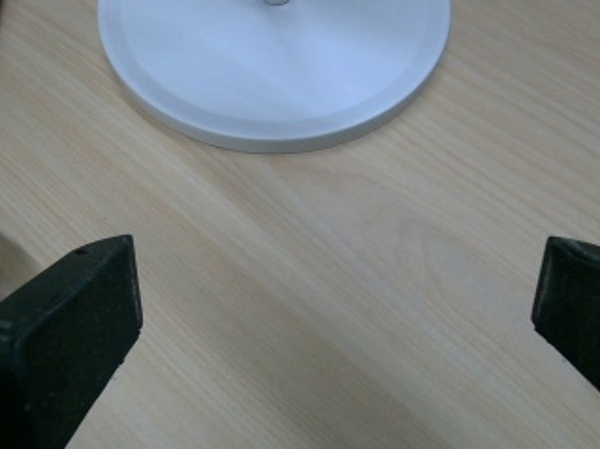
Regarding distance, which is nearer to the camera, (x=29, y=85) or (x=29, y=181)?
(x=29, y=181)

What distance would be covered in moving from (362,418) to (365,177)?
0.11 meters

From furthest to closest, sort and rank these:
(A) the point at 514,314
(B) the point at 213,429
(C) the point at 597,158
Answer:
(C) the point at 597,158, (A) the point at 514,314, (B) the point at 213,429

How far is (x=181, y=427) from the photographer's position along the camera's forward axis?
0.548 ft

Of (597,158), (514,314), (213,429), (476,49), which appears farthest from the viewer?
(476,49)

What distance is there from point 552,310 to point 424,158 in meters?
0.14

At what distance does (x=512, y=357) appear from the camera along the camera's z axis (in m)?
0.18

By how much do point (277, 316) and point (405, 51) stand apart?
161 millimetres

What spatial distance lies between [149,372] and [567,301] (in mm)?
157

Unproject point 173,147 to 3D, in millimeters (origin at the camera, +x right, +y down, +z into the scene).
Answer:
(-66, -41, 215)

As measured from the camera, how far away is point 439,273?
0.19 meters

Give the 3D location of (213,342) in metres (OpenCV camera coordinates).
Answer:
(-0.038, 0.052, 0.180)

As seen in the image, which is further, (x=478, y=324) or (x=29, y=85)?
(x=29, y=85)

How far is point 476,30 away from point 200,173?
191 mm

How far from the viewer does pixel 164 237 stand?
0.646 feet

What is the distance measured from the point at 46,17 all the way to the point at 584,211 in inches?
12.82

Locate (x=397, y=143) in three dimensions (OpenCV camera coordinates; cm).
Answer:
(5.3, -4.3, 21.9)

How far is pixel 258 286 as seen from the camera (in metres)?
0.19

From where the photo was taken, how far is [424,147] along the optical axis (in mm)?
219

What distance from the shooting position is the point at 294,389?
173 millimetres

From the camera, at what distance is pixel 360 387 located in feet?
0.57

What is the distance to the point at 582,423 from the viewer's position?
171 millimetres

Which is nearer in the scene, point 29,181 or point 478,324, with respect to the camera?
point 478,324
